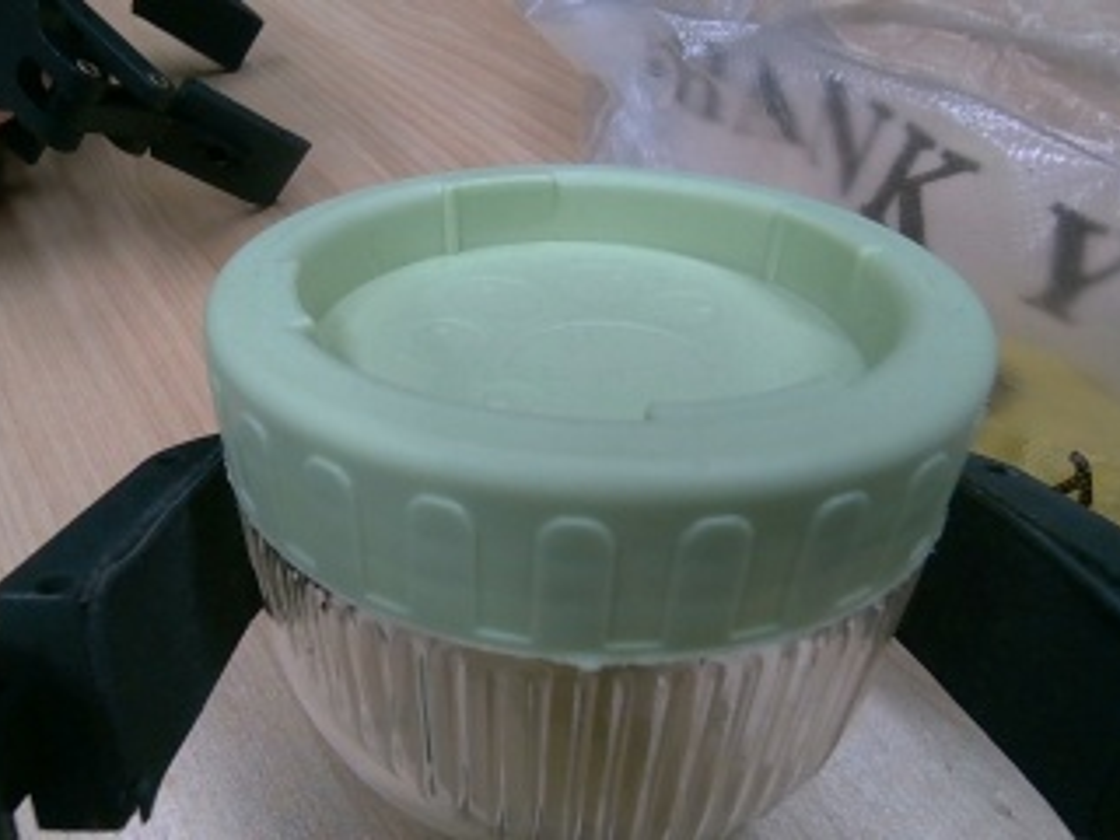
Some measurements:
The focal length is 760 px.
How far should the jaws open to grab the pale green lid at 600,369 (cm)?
Approx. 6.5 centimetres
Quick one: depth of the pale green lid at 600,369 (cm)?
Approx. 8.3 centimetres
